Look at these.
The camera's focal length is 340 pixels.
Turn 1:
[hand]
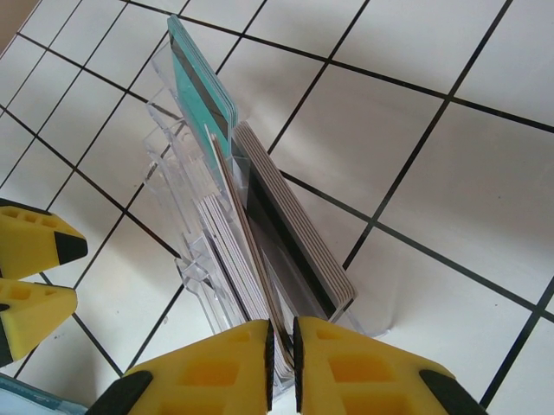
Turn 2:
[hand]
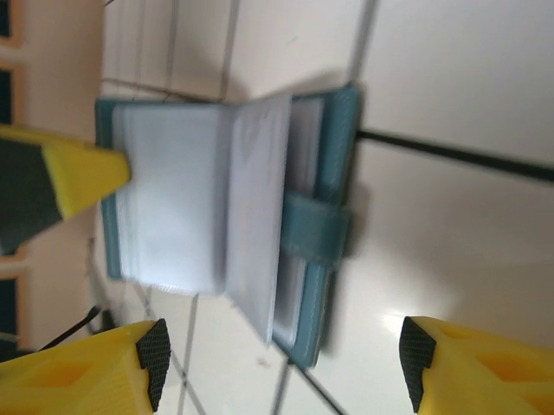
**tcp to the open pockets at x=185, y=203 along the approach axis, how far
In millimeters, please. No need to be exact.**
Around 93 mm

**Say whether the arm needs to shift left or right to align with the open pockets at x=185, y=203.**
Left

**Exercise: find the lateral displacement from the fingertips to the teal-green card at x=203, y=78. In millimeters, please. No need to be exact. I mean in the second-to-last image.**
Left by 38 mm

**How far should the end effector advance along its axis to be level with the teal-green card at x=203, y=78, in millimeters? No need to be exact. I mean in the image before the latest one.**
Around 110 mm

